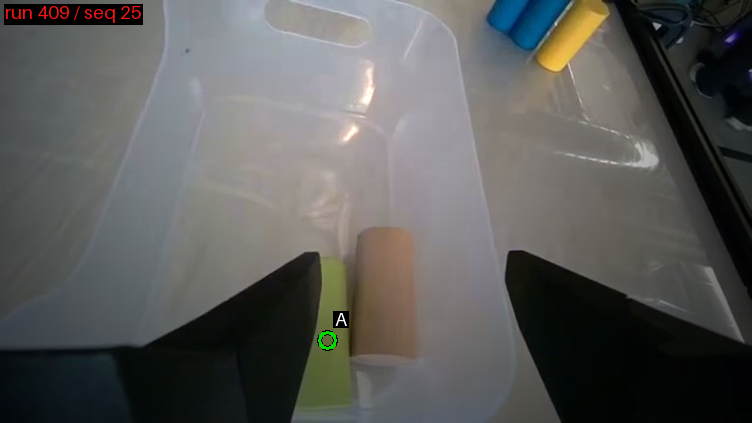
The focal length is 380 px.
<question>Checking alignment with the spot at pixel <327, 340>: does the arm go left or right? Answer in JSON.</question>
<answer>{"estimate": "left"}</answer>
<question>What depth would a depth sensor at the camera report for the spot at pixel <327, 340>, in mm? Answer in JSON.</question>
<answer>{"estimate_mm": 155}</answer>
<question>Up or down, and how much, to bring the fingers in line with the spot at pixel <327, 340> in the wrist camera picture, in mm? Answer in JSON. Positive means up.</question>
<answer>{"up_mm": -47}</answer>
